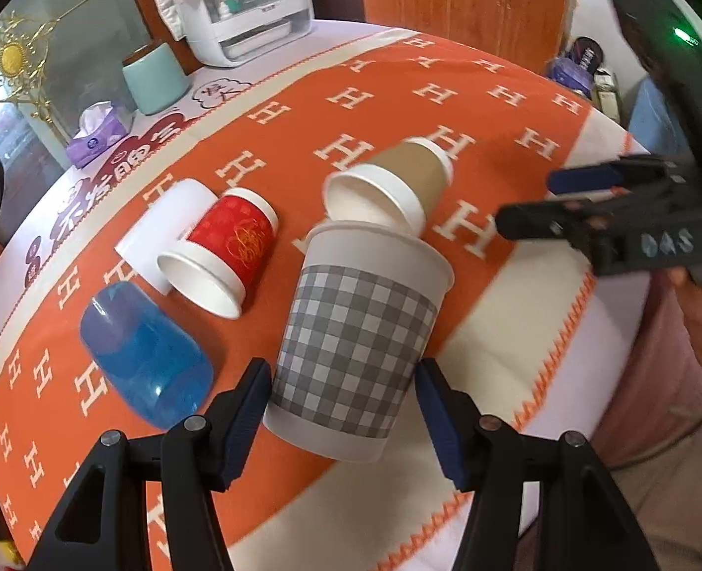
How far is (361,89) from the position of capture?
1.185 ft

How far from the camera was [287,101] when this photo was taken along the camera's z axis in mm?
365

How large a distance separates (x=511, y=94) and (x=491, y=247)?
301mm

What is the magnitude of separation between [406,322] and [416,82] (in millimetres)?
400

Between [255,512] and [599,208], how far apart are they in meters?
0.252

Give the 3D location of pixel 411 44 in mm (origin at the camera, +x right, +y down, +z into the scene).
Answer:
(120, -465, 447)

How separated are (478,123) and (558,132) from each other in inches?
4.78

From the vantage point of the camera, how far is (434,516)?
5.80 inches

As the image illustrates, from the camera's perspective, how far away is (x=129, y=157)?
0.373m

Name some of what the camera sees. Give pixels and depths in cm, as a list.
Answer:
- checked cup (357, 351): 10.5 cm

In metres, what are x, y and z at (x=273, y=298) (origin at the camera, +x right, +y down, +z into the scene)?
(-0.059, 0.010, 0.228)

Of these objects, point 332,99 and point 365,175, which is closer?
point 365,175

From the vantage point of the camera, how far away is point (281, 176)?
289mm

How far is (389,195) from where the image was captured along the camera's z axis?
0.585 ft

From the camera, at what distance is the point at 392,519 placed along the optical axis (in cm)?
15.0

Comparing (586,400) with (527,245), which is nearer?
(586,400)

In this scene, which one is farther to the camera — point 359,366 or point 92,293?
point 92,293

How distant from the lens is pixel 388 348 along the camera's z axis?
10.7 cm
